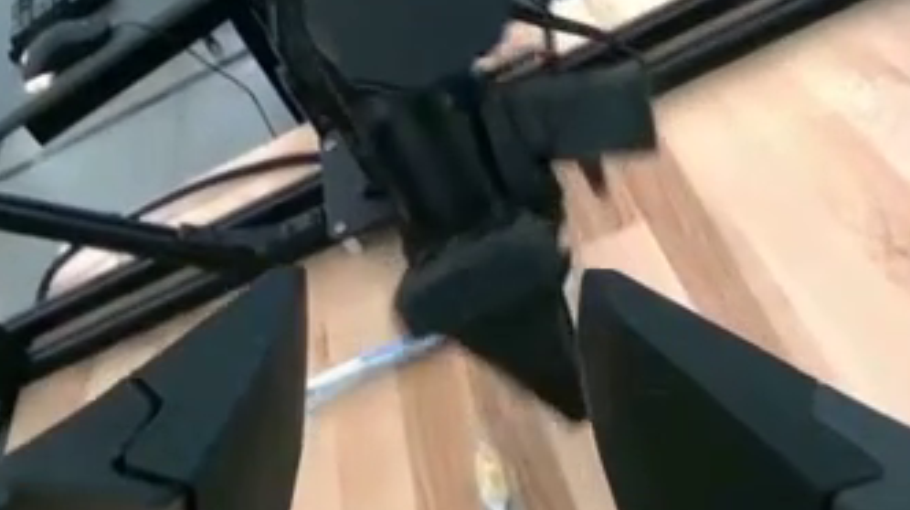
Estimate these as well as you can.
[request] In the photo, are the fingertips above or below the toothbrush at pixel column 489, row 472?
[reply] above
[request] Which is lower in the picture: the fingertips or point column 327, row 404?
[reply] point column 327, row 404
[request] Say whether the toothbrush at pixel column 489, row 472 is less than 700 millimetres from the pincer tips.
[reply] yes
